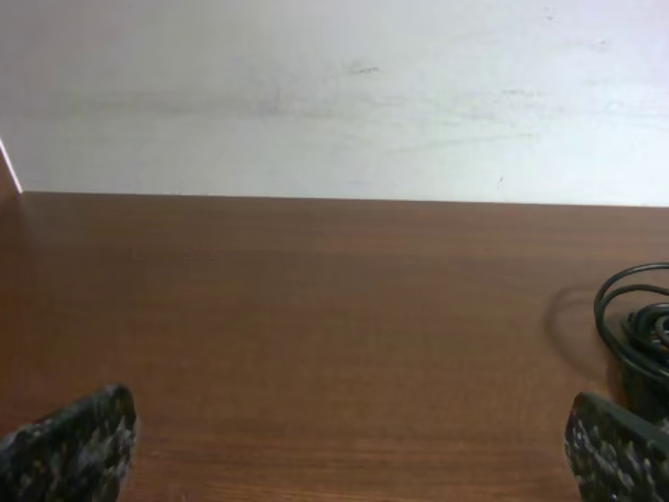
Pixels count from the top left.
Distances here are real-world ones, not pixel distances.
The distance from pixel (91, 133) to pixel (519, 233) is 60.4 cm.
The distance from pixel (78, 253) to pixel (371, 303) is 35.4 cm.
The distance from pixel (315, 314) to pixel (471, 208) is 30.2 cm.
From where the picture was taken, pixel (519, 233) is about 53.9 cm away.
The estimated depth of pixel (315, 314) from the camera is 41.9 cm.
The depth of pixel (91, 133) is 66.5 cm.
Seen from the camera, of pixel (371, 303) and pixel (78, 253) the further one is pixel (78, 253).
